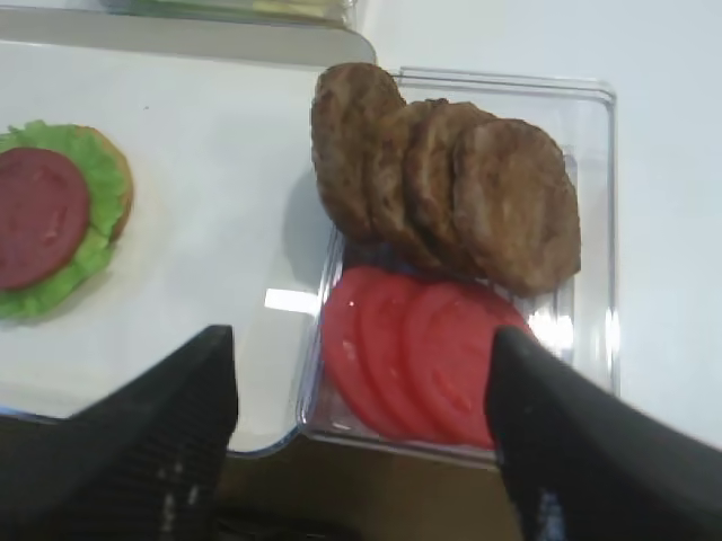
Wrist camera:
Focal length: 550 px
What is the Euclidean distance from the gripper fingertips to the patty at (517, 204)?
About 17.1 cm.
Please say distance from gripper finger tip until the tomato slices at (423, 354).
About 12.4 cm.
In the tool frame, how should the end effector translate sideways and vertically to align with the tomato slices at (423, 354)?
Right: 2.7 cm / down: 6.2 cm.
